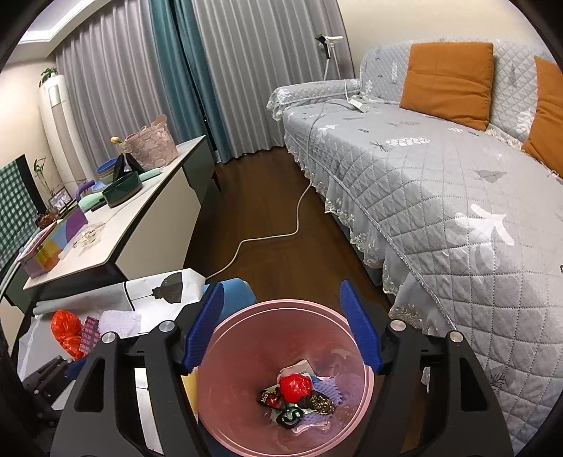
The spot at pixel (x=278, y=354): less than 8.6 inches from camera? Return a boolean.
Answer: False
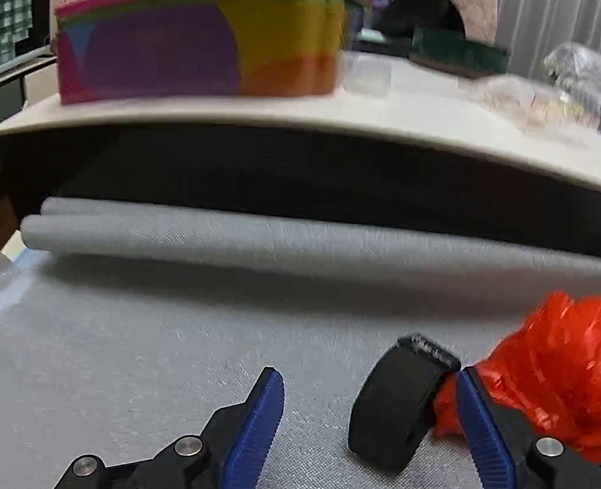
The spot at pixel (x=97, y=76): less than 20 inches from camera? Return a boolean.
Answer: True
